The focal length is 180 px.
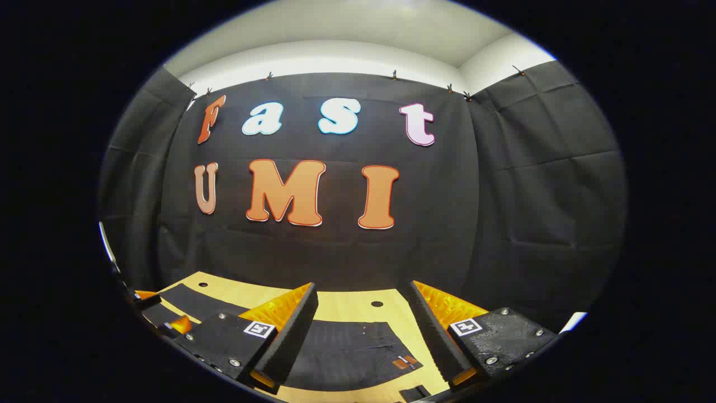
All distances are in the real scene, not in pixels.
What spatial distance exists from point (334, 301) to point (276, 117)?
943 millimetres

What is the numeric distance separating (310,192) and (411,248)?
52.7 centimetres

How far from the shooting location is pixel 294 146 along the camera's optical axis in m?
0.67

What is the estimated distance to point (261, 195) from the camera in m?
0.66

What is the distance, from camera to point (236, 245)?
66.1 centimetres

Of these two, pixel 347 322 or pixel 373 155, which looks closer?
pixel 347 322

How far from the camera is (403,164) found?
736 mm

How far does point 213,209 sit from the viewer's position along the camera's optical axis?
0.63 m

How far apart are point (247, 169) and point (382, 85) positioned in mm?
782

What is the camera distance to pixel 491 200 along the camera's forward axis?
2.226 feet

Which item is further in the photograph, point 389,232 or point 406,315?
point 389,232

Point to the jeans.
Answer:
[347,350]

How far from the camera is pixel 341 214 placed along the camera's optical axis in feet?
2.35

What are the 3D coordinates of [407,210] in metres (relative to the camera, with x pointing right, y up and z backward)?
(0.209, -0.019, -0.759)

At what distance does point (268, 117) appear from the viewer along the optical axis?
0.64 metres

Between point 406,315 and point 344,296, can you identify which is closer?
point 406,315

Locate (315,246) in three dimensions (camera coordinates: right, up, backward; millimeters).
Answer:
(-184, -191, -713)

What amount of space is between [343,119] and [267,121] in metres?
0.35
